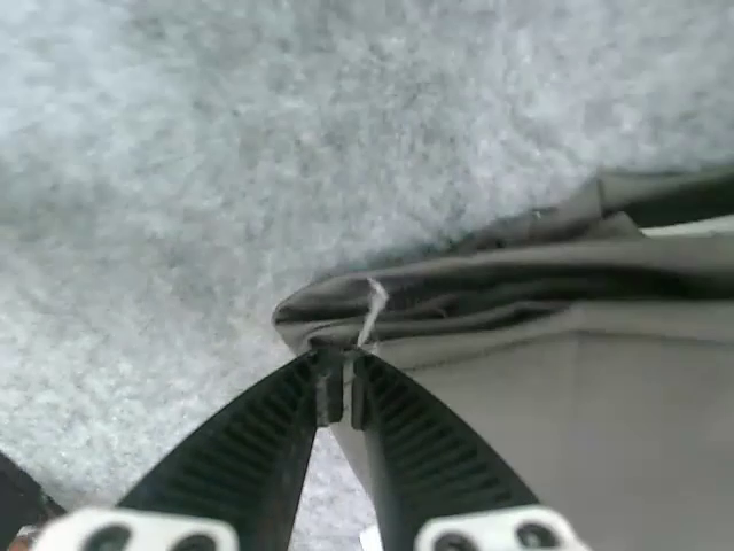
Not the pixel distance, the real one: how far is the surface at (639, 114) from the surface at (658, 90) (centimeters)? 0.6 centimetres
Which is closest to the camera between the surface at (469, 241) and the surface at (658, 90)? the surface at (658, 90)
The surface at (686, 33) vs the surface at (445, 203): is the first one farther from the camera? Write 1 for yes and 0 for no. 0
From the camera, how far is the surface at (639, 114) (centimeters)? 11.9 centimetres
From where this photo was taken, how far away is the surface at (627, 227) (centimeters)? 13.1 centimetres
